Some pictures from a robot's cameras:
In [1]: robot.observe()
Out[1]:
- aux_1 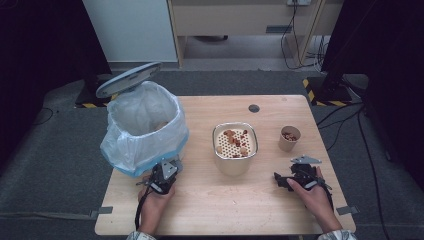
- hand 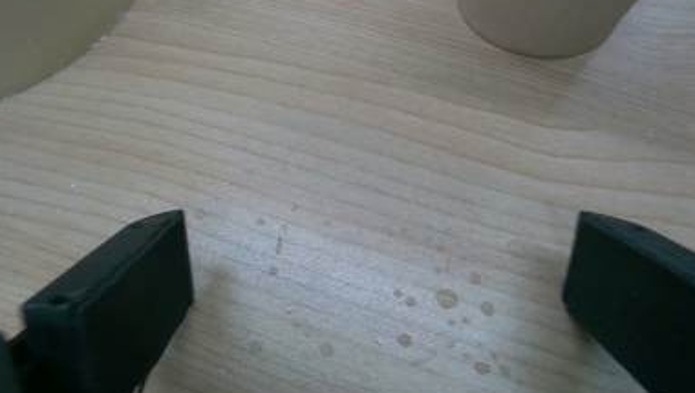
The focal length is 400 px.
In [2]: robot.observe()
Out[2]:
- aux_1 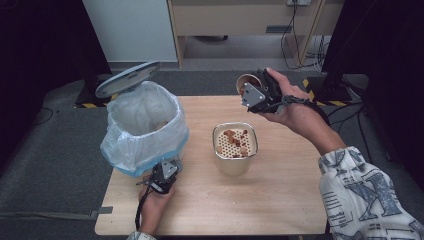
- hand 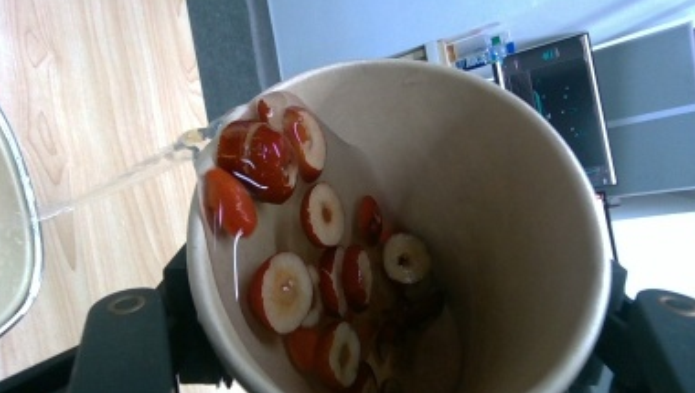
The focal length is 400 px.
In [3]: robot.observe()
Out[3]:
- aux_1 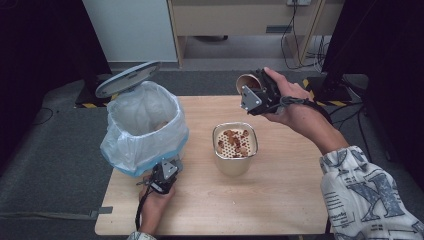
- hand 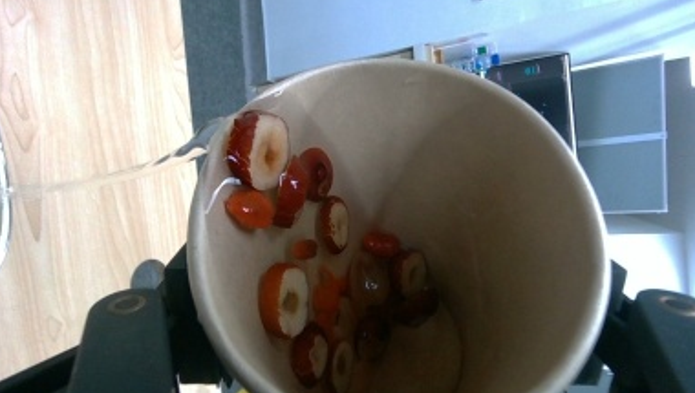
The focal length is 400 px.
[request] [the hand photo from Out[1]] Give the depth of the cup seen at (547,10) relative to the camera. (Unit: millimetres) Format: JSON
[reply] {"value_mm": 116}
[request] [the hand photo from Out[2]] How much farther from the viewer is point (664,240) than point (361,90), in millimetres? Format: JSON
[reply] {"value_mm": 1802}
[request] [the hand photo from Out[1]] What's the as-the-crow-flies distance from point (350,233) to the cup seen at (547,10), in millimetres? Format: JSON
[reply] {"value_mm": 87}
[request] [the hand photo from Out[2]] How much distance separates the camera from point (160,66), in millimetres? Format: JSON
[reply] {"value_mm": 441}
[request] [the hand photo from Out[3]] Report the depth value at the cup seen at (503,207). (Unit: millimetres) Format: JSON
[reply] {"value_mm": 94}
